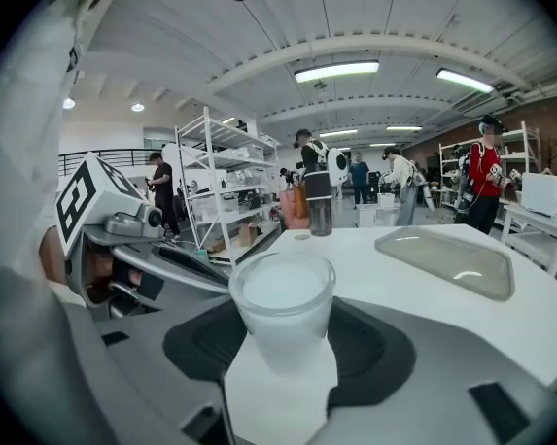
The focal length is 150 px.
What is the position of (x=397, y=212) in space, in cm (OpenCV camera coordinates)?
(212.9, -19.3, 217.8)

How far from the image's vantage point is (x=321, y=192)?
1.549 feet

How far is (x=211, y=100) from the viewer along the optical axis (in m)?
2.07

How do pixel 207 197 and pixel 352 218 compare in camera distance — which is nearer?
pixel 207 197

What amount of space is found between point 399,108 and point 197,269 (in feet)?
17.79

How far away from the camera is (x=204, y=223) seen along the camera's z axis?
194.9 cm

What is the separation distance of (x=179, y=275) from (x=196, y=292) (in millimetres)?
19

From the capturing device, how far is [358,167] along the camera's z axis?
12.531ft

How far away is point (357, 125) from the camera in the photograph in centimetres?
435.1

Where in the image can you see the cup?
[282, 303]

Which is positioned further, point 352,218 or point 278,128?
point 278,128

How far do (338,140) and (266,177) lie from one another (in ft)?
14.92

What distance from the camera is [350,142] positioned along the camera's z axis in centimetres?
526.7

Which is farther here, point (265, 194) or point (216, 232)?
point (265, 194)

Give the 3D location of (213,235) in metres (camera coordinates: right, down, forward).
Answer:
(-1.020, 0.202, 2.200)

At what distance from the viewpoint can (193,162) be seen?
171.6cm

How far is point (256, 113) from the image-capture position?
327.1 cm

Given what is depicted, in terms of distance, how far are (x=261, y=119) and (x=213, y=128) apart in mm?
2526
